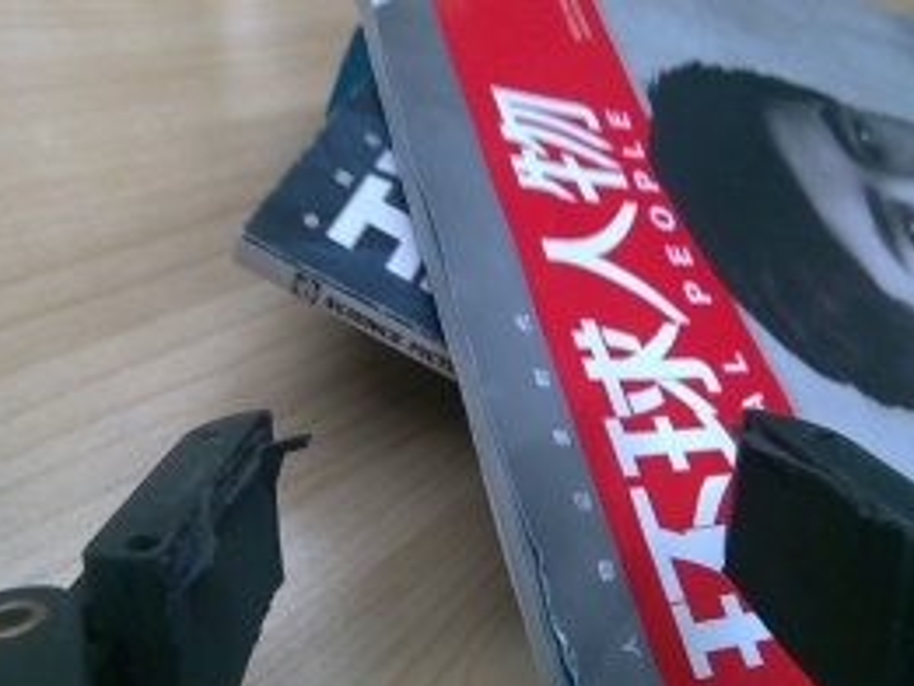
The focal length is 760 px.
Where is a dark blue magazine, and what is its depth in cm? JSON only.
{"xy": [372, 229], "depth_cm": 13.9}
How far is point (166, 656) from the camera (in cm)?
6.6
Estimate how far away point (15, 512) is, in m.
0.148
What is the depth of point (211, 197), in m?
0.199
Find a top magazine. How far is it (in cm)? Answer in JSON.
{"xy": [807, 264], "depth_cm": 17.1}
